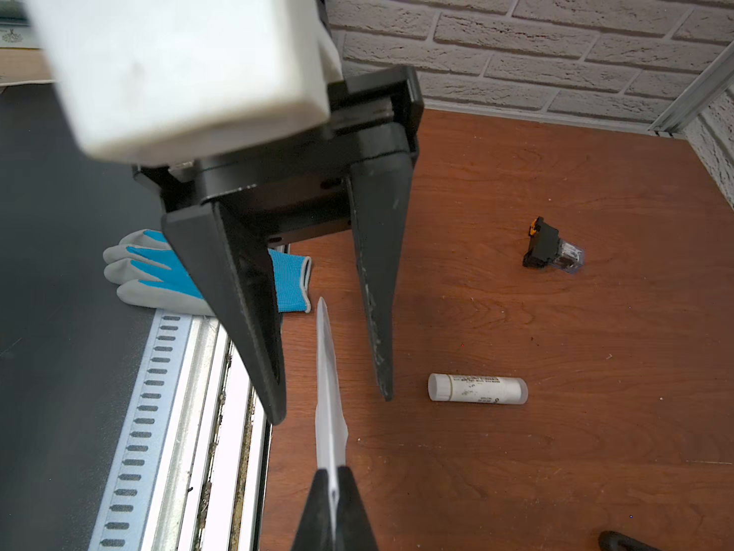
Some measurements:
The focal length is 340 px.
When the gripper slides sideways to push the blue glove, which side of the gripper trails, left or right, from the camera's view?
right
If the gripper ignored the item closer to the image's top edge, which of the white tube or the blue glove would it pick?
the white tube
Compared with the right side of the image, does the left side show more or less of the blue glove?
more
Answer false or true: in the wrist camera view, the gripper is to the left of the white tube.
true
